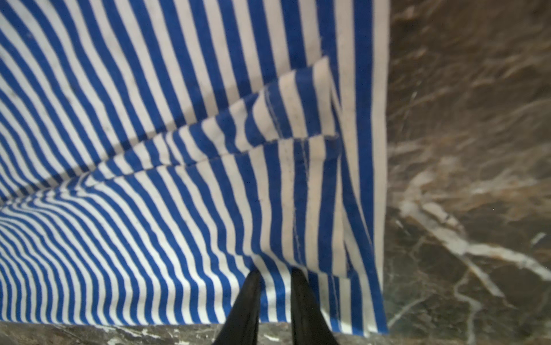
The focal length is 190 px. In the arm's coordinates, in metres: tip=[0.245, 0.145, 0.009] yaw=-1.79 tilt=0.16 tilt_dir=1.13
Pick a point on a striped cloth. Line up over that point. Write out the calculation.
Striped cloth: pixel (194, 155)
Spot straight below the gripper: (275, 281)
Gap right in the image: about -0.032 m
Gap up in the image: about 0.060 m
Image right, in the arm's axes = (cos(yaw), sin(yaw)) = (cos(-1.79), sin(-1.79)) = (-0.217, -0.976)
Image up, in the arm's axes = (-sin(yaw), cos(yaw)) = (0.976, -0.217)
Move = gap right * image right + gap up * image up = -0.032 * (-0.217, -0.976) + 0.060 * (0.976, -0.217) = (0.066, 0.018) m
Goal = tip + move = (0.245, 0.145) + (0.066, 0.018) = (0.311, 0.163) m
Distance to move = sqrt(0.066^2 + 0.018^2) = 0.068 m
Lined up to begin with (within 0.02 m)? 0.068 >= 0.02, so no
